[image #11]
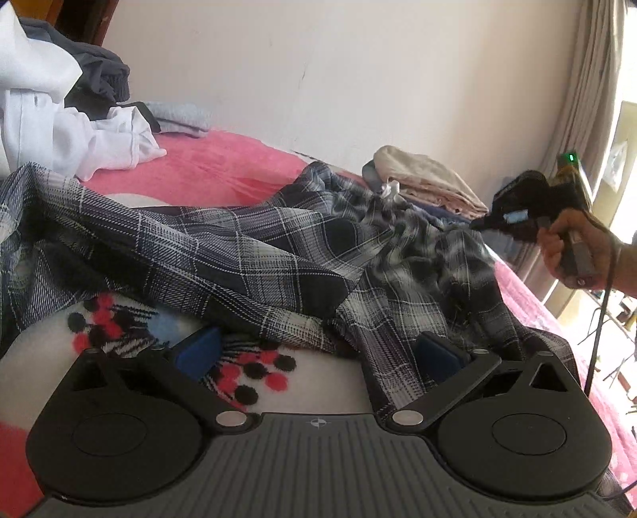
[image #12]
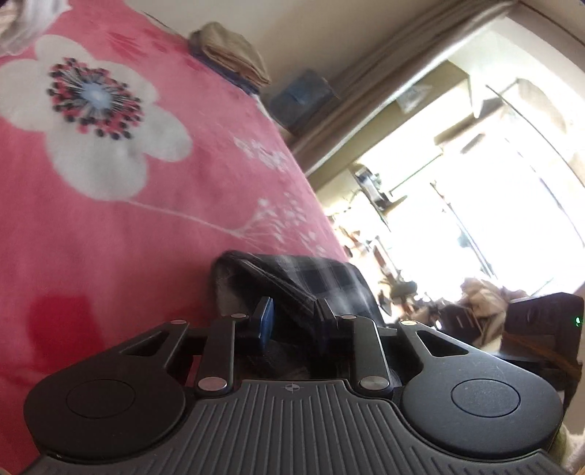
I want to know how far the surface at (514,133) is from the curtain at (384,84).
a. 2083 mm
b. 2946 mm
a. 2083 mm
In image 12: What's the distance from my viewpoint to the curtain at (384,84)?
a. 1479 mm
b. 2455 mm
a. 1479 mm
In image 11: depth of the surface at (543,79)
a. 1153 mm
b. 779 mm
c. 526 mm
a. 1153 mm
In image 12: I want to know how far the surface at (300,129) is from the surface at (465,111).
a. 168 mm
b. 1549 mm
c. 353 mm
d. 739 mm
b. 1549 mm
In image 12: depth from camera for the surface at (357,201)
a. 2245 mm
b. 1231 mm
a. 2245 mm
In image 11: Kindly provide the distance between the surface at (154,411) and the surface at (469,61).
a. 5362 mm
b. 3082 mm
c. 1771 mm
c. 1771 mm
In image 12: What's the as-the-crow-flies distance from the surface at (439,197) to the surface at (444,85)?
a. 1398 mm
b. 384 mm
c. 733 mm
a. 1398 mm
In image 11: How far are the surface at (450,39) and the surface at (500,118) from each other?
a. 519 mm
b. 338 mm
a. 519 mm
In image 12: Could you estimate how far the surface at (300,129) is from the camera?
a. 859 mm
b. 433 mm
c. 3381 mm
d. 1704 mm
d. 1704 mm
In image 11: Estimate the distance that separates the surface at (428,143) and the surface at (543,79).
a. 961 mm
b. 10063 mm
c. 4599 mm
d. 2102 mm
a. 961 mm
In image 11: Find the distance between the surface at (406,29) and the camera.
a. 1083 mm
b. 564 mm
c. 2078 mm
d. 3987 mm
a. 1083 mm
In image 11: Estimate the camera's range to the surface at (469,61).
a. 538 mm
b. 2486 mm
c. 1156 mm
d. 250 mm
c. 1156 mm
